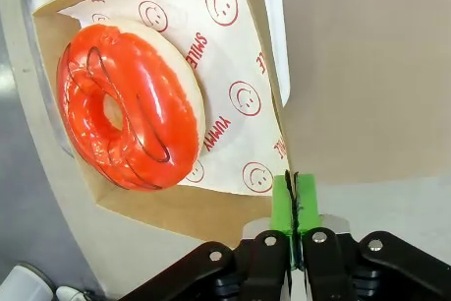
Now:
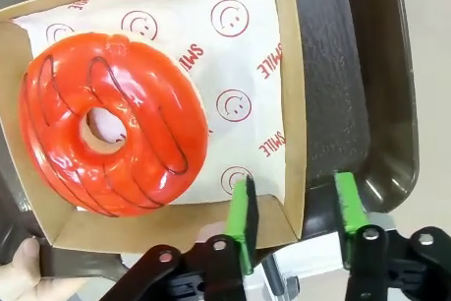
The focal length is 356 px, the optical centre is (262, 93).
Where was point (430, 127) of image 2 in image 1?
out of view
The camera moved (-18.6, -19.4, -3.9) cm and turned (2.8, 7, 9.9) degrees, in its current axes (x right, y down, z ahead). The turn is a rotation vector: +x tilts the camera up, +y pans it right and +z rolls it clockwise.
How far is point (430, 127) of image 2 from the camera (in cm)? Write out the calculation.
Match in image 1: out of view, so can't triangulate
Estimated depth ≈ 45.5 cm
